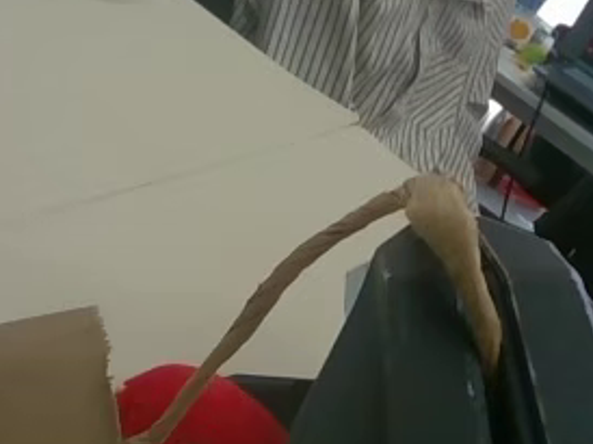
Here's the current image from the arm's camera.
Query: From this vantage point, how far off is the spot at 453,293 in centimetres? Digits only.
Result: 7.1
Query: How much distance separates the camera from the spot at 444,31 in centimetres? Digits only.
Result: 104.5
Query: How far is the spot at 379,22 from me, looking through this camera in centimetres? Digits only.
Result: 100.5
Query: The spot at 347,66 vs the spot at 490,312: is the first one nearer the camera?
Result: No.
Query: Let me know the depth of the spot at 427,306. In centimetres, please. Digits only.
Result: 7.0
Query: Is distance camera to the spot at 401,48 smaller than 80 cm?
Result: No.
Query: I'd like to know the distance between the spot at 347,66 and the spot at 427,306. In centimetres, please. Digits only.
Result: 96.1
